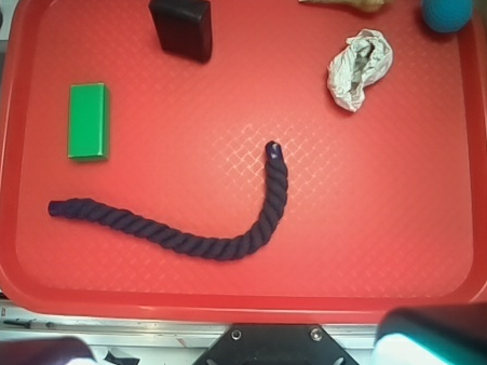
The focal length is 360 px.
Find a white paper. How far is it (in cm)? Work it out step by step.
Pixel: (365, 61)
Endpoints: (340, 54), (375, 81)
Size in pixels = √((375 − 340)² + (81 − 54)²) = 44 px
Actual size ≈ 3.7 cm
Distance = focal length × actual size ÷ size in pixels = 360 × 3.7 ÷ 44 = 30.3 cm
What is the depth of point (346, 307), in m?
0.28
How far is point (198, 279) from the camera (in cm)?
28.8
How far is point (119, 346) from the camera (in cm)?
28.7
